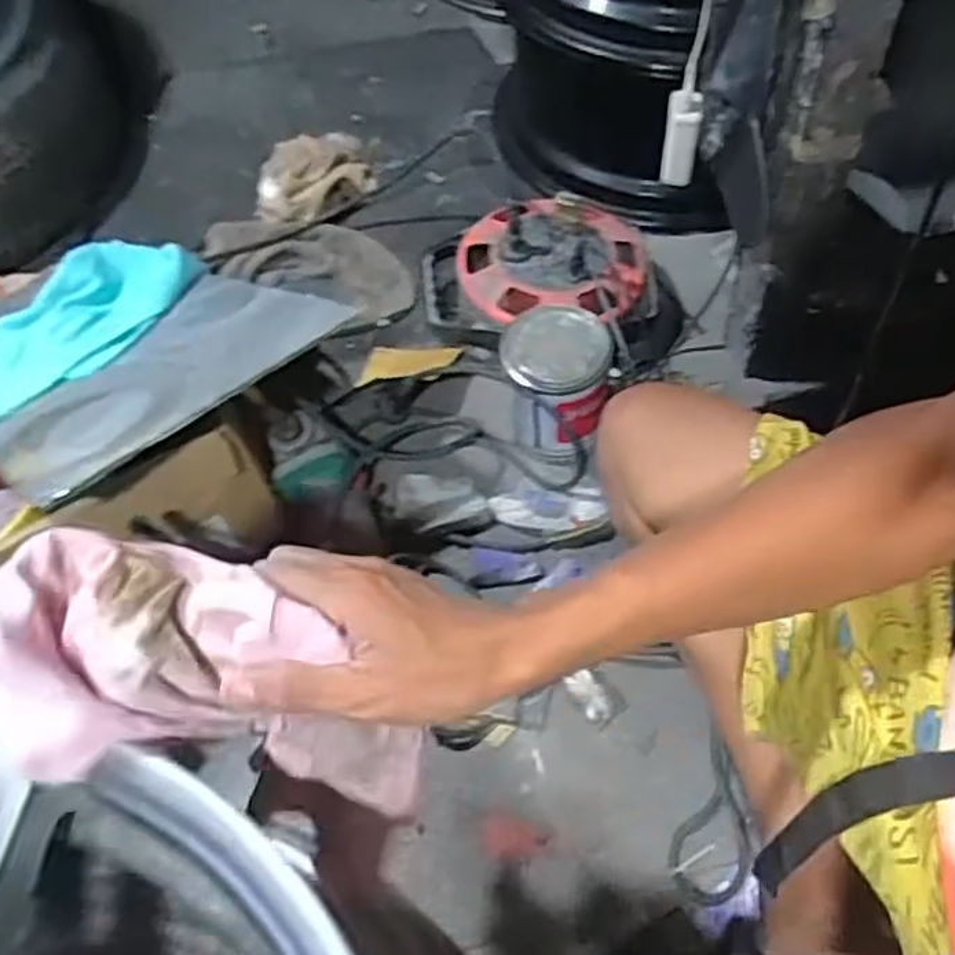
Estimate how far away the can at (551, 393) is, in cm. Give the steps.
Endpoints: (557, 305), (557, 463)
Physical span ≈ 15.8 cm
Apparent span = 463 - 305 = 158 px
Focal length ≈ 830 px
Depth = focal length · physical span / apparent span = 830 · 15.8 / 158 = 83.0 cm
